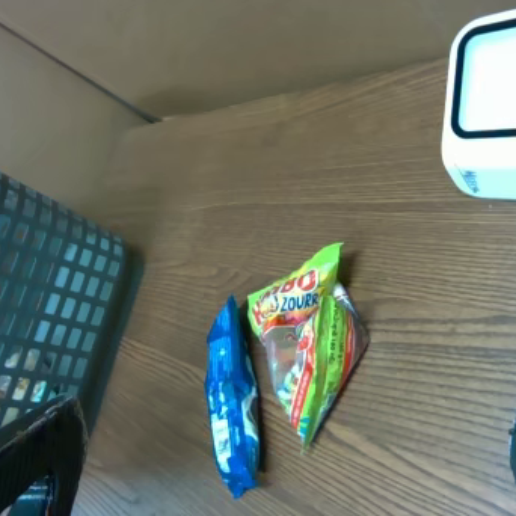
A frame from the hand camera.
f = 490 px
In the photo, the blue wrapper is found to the left of the gripper.
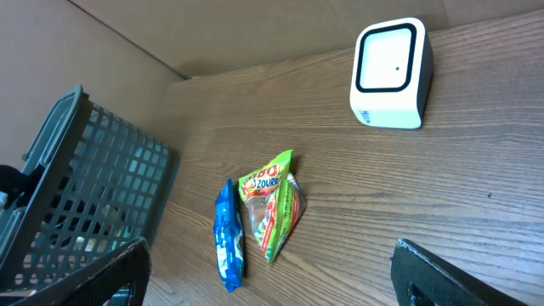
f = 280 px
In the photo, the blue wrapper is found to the left of the gripper.
